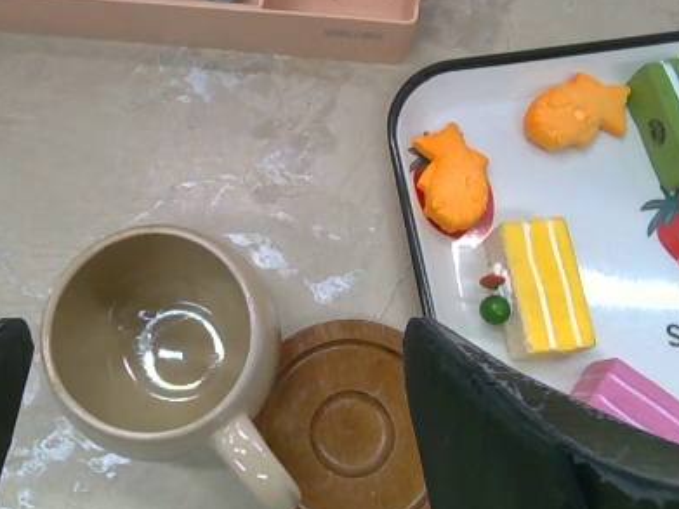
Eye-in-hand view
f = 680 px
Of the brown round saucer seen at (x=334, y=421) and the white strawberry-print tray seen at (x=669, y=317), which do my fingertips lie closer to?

The brown round saucer

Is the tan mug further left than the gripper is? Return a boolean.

True

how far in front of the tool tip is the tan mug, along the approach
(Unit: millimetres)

109 mm

